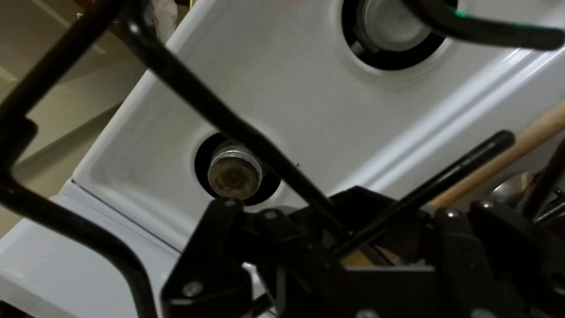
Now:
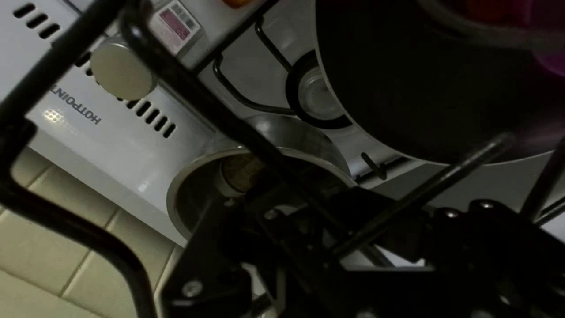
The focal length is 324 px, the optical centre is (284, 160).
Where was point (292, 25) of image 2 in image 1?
hidden
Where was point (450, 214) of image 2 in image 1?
on the gripper
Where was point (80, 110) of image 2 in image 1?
out of view
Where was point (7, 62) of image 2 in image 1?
out of view
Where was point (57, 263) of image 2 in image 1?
out of view
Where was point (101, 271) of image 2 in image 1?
out of view
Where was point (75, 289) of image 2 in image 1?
out of view
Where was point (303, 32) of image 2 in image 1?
hidden
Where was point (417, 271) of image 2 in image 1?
on the gripper
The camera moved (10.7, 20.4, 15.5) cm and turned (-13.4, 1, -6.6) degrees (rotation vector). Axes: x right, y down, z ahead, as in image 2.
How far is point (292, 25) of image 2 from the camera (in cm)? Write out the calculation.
Match in image 1: hidden, so can't triangulate
Depth ≈ 30.1 cm
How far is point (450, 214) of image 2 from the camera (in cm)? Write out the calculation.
Match in image 1: it moves with the camera, so can't triangulate
Depth ≈ 12.2 cm
